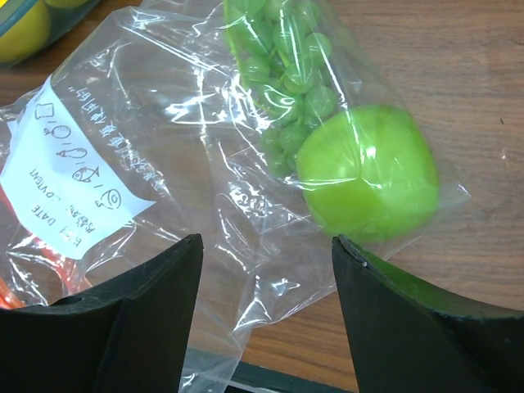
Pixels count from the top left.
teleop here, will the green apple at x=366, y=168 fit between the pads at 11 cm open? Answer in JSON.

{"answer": true}

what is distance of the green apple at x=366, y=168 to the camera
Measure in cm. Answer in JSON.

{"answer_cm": 15.8}

